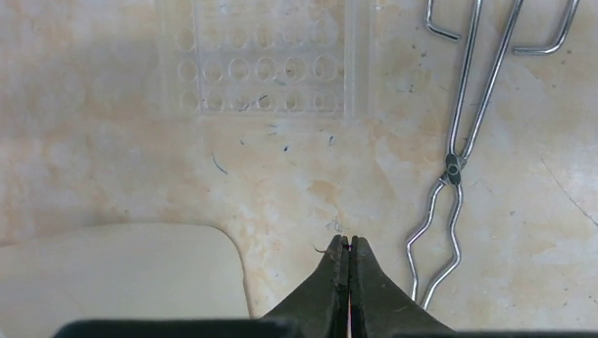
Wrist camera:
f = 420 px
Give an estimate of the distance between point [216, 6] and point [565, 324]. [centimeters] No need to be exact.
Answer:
~30 centimeters
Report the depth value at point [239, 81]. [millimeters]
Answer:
~302 millimeters
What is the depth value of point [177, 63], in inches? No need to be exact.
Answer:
~13 inches
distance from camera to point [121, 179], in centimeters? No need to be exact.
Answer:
~37 centimeters
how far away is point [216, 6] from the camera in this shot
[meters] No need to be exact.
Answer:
~0.30 meters
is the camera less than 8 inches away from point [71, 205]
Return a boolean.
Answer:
False
